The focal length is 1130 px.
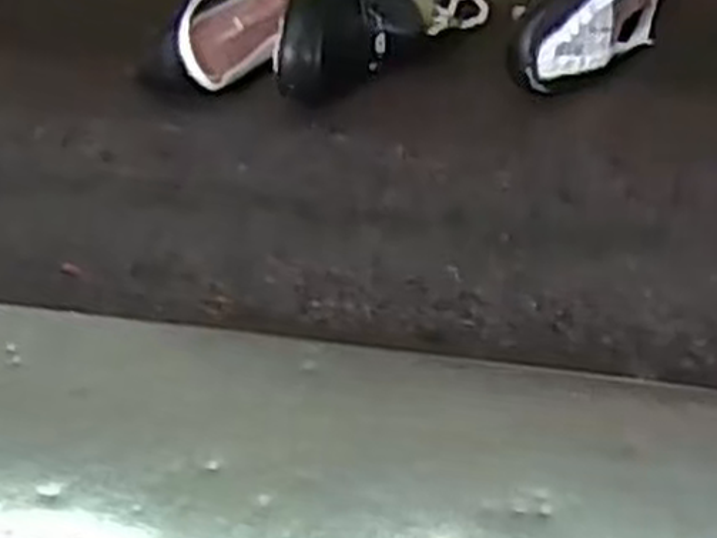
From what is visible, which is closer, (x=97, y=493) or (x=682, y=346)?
(x=97, y=493)

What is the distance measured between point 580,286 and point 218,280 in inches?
9.05

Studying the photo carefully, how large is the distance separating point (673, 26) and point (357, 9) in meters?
0.282

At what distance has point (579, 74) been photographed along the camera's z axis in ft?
2.939

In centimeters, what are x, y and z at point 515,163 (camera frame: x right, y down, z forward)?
(11.4, -7.7, 82.1)

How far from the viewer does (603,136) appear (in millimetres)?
844

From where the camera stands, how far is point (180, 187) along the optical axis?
2.727 ft

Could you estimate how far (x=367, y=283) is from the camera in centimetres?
71.9

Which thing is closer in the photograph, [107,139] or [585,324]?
[585,324]

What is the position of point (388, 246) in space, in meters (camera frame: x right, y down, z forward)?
(0.020, -0.015, 0.748)

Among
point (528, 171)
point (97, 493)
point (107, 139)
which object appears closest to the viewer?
point (97, 493)

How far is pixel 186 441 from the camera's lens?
55.6 centimetres

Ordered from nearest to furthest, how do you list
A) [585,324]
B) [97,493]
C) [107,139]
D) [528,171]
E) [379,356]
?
[97,493] < [379,356] < [585,324] < [528,171] < [107,139]

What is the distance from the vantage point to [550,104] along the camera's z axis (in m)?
0.889

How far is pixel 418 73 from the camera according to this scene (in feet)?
3.022

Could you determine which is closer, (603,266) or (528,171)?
(603,266)

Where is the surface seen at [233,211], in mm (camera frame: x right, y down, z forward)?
(-87, -40, 796)

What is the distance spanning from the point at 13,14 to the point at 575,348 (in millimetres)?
688

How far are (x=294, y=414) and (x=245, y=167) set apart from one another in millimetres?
321

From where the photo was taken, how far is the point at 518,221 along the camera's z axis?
2.501 feet

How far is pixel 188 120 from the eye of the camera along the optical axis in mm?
908

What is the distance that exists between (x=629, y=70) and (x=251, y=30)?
31.2cm

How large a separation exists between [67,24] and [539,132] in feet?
1.515
